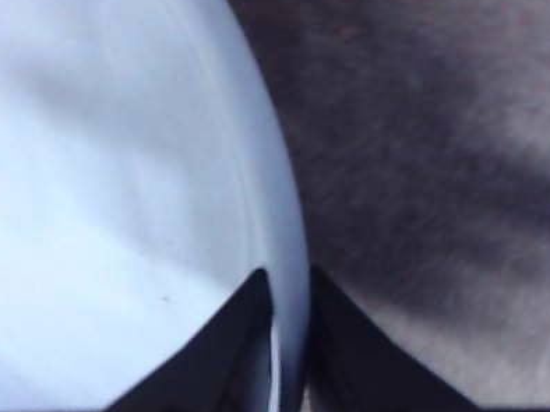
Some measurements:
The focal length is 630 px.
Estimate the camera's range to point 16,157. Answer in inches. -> Approximately 6.9 inches.
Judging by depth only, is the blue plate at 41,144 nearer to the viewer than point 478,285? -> No.
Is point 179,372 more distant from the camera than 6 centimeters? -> Yes.
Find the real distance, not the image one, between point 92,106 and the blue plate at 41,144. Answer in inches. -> Approximately 1.0 inches.
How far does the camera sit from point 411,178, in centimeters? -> Approximately 13.5 centimeters.
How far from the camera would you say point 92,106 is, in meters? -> Approximately 0.152 meters.
